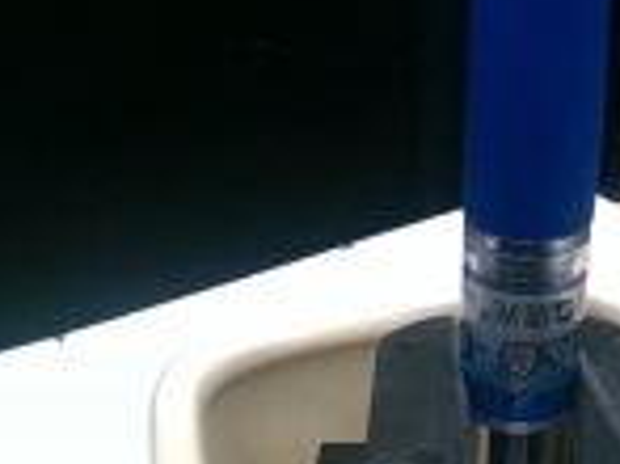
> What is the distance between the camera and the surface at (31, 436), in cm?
30.4 cm
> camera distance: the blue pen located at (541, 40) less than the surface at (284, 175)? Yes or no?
yes
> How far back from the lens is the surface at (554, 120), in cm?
6.6 cm
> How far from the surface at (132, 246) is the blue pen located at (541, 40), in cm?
105.2 cm
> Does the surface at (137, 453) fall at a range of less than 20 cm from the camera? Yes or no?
no
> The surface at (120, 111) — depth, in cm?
103.7 cm
